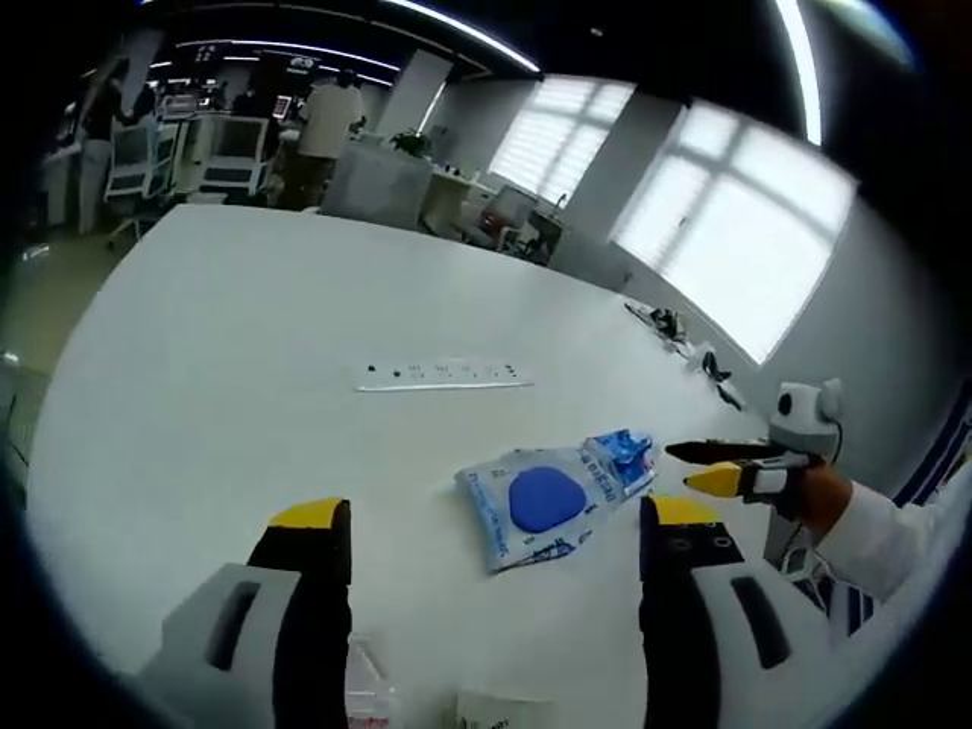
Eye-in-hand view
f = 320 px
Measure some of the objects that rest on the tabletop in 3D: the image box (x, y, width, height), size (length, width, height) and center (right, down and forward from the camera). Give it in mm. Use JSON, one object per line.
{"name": "blue wet wipes pack", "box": [456, 431, 199, 142], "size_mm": [338, 128, 29], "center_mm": [123, 151, 372]}

